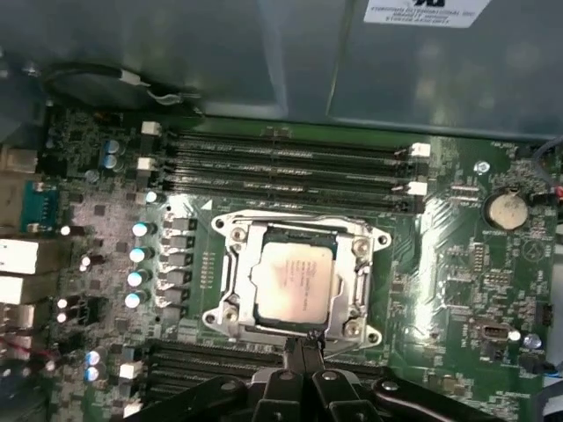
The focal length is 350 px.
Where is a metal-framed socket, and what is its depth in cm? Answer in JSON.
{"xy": [227, 236], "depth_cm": 20.2}
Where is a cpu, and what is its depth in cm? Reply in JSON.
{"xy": [295, 285], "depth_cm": 19.5}
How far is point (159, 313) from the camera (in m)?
0.21
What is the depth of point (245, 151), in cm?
20.6
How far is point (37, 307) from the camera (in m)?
0.20
